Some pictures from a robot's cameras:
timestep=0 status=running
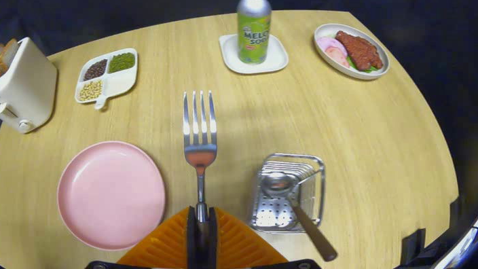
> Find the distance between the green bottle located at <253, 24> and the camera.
338 millimetres.
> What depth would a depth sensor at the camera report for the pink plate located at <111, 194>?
311 millimetres.
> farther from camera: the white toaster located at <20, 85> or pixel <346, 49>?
Pixel <346, 49>.
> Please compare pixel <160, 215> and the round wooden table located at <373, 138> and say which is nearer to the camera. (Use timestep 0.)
Pixel <160, 215>.
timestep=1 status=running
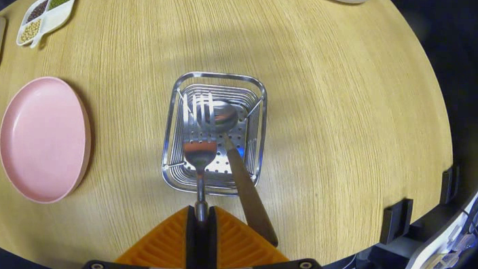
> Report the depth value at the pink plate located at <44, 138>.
240 millimetres.
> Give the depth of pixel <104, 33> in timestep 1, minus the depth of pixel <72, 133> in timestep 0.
-99 millimetres.
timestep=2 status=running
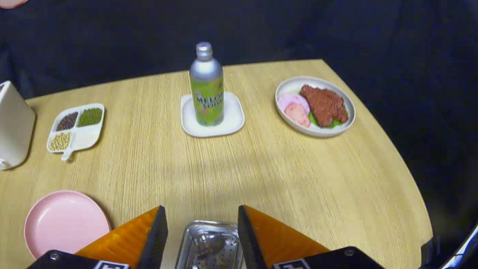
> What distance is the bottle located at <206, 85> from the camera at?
371 millimetres.
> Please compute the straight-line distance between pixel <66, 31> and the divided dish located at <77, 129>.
400 millimetres.
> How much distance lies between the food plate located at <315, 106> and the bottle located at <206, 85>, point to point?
255 millimetres.
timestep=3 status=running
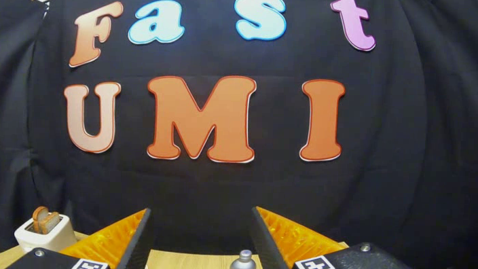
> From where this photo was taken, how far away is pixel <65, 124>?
753 millimetres.
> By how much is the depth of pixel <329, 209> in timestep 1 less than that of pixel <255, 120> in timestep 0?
120 millimetres.
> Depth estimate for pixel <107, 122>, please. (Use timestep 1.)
259 millimetres.
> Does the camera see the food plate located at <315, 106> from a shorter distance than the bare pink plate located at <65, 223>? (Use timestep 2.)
No.
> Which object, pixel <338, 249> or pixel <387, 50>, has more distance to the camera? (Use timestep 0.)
Pixel <387, 50>.
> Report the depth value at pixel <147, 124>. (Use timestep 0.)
386 millimetres.
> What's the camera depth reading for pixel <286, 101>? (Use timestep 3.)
718 millimetres.
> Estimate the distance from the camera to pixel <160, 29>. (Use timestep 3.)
720 millimetres.
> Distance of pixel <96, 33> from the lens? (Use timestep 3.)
721 millimetres.
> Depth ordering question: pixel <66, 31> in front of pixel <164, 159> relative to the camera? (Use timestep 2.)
No.
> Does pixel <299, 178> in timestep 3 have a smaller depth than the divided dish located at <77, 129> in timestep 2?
No.
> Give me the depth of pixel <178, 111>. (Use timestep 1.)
261 millimetres.
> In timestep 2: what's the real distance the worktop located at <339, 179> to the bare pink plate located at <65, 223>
520 millimetres.
